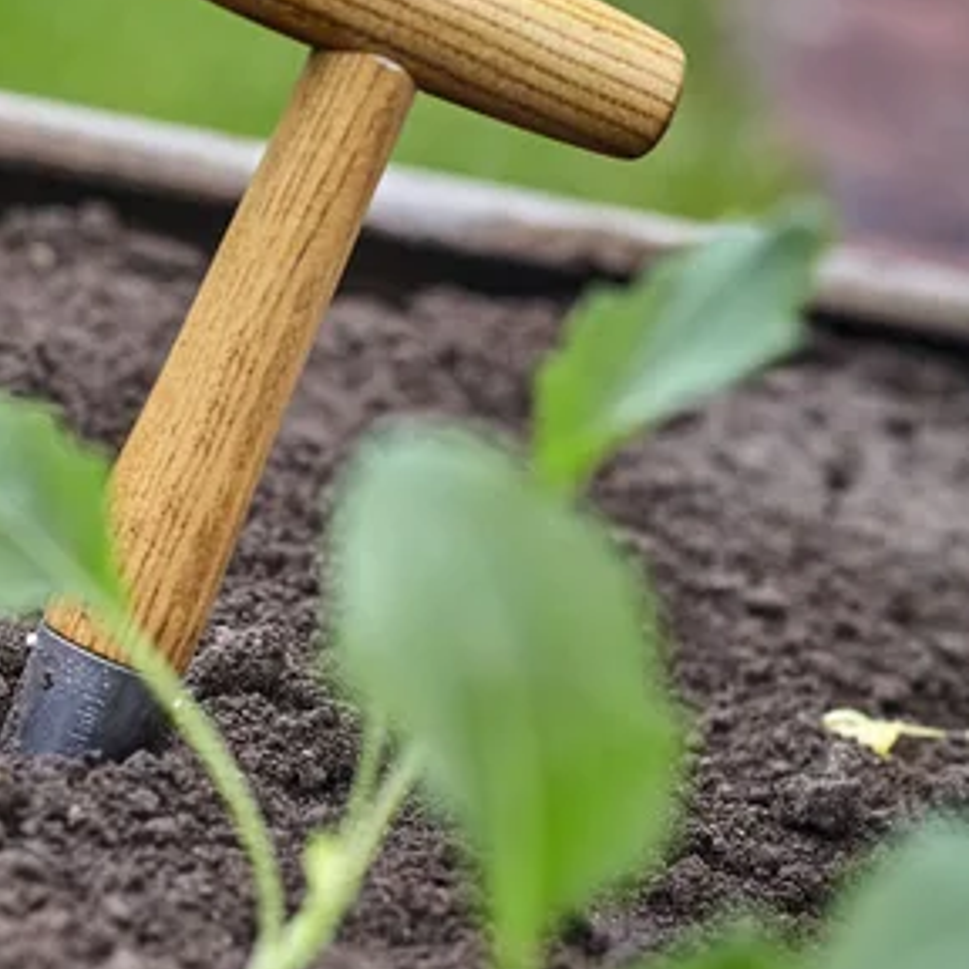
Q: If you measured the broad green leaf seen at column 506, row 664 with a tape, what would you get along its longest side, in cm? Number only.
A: 7.3
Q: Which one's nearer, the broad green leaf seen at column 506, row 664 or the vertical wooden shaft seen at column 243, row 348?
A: broad green leaf
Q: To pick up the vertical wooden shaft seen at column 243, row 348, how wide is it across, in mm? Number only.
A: 24
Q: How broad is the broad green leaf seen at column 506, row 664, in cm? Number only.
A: 4.3
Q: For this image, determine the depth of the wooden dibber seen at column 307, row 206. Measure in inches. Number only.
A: 31.6
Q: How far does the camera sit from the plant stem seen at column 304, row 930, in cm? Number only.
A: 67.7
